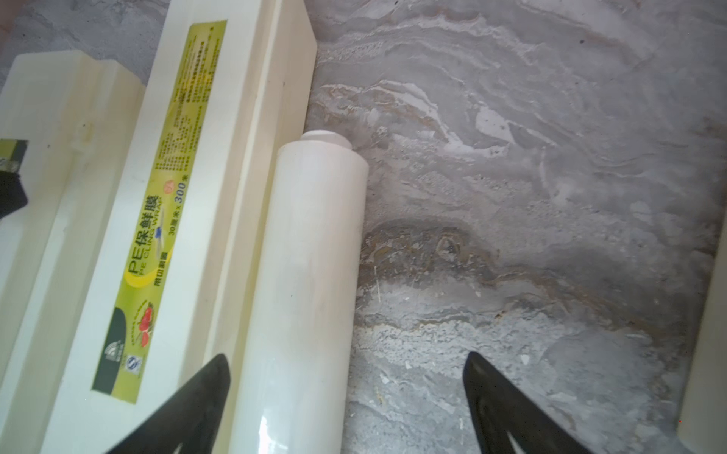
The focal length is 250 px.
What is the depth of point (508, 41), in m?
0.22
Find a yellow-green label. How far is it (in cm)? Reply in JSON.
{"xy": [122, 363], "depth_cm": 13.6}
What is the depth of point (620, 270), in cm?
17.0
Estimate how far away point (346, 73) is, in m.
0.25
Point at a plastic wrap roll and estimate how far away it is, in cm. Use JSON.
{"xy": [291, 396], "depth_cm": 13.6}
